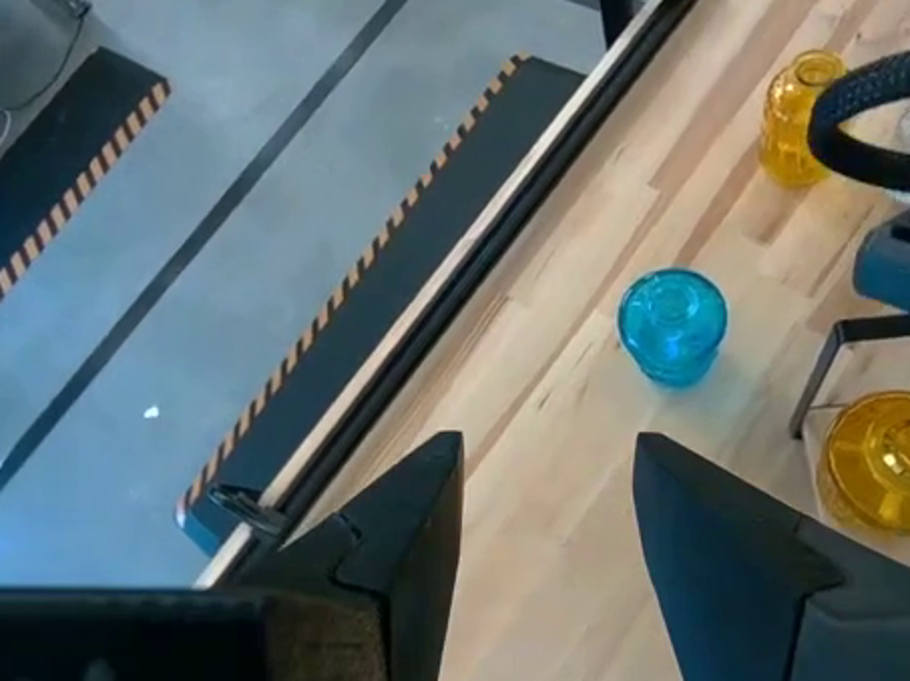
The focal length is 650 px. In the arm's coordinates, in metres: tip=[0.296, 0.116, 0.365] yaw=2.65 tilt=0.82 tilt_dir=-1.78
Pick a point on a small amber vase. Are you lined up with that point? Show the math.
Small amber vase: at (812, 65)
Going straight down, the gripper lands at: (674, 598)
Offset right in the picture ≈ 0.136 m
Offset up in the picture ≈ 0.334 m
Picture right, in the arm's axes = (cos(yaw), sin(yaw)) = (cos(2.65), sin(2.65)) = (-0.882, 0.472)
Picture up, in the arm's axes = (-sin(yaw), cos(yaw)) = (-0.472, -0.882)
Move = offset right × picture right + offset up × picture up = 0.136 × (-0.882, 0.472) + 0.334 × (-0.472, -0.882) = (-0.278, -0.230) m
Goal = tip + move = (0.296, 0.116) + (-0.278, -0.230) = (0.018, -0.114) m
Length of the move = √((-0.278)² + (-0.230)²) = 0.361 m
Lined up (within 0.02 m)? 0.361 ≥ 0.02, so no
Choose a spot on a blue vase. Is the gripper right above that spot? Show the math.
Blue vase: at (675, 304)
Going straight down, the gripper lands at: (674, 598)
Offset right in the picture ≈ 0.024 m
Offset up in the picture ≈ 0.169 m
Picture right, in the arm's axes = (cos(yaw), sin(yaw)) = (cos(2.65), sin(2.65)) = (-0.882, 0.472)
Picture up, in the arm's axes = (-sin(yaw), cos(yaw)) = (-0.472, -0.882)
Move = offset right × picture right + offset up × picture up = 0.024 × (-0.882, 0.472) + 0.169 × (-0.472, -0.882) = (-0.101, -0.138) m
Goal = tip + move = (0.296, 0.116) + (-0.101, -0.138) = (0.195, -0.022) m
Length of the move = √((-0.101)² + (-0.138)²) = 0.171 m
Lined up (within 0.02 m)? 0.171 ≥ 0.02, so no
